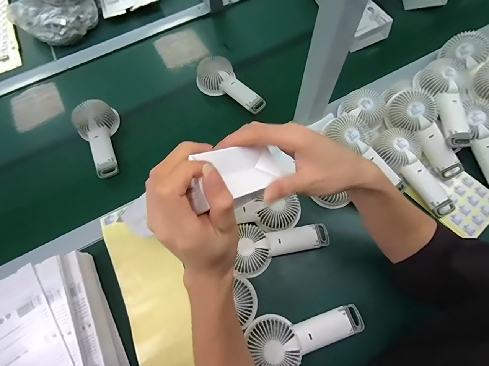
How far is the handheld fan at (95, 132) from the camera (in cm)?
54.0
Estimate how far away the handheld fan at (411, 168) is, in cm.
49.0
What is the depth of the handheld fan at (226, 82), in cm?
59.0
